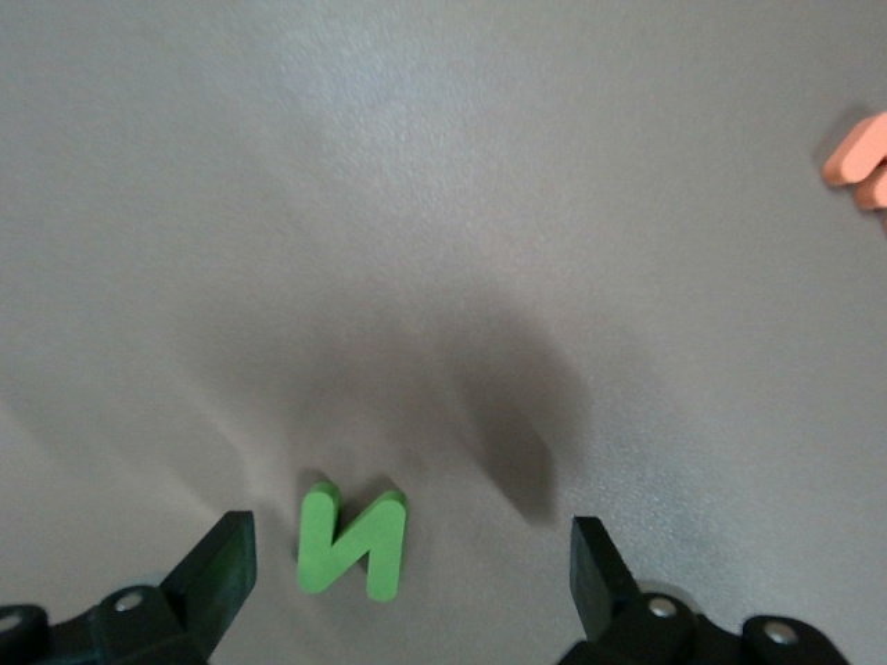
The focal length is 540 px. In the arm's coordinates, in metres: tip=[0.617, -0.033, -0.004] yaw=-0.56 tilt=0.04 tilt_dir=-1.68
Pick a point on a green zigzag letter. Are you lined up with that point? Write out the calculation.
Green zigzag letter: at (374, 534)
Where the gripper would land: (414, 538)
Error right in the picture: about -0.012 m
Error up in the picture: about 0.006 m
Picture right, in the arm's axes = (cos(yaw), sin(yaw)) = (cos(-0.56), sin(-0.56)) = (0.847, -0.531)
Picture up, in the arm's axes = (-sin(yaw), cos(yaw)) = (0.531, 0.847)
Move = error right * picture right + error up * picture up = -0.012 * (0.847, -0.531) + 0.006 * (0.531, 0.847) = (-0.007, 0.011) m
New position = tip + move = (0.617, -0.033) + (-0.007, 0.011) = (0.610, -0.022) m
Distance to move = sqrt((-0.007)^2 + 0.011^2) = 0.013 m
Lined up (within 0.02 m)? 0.013 < 0.02, so yes
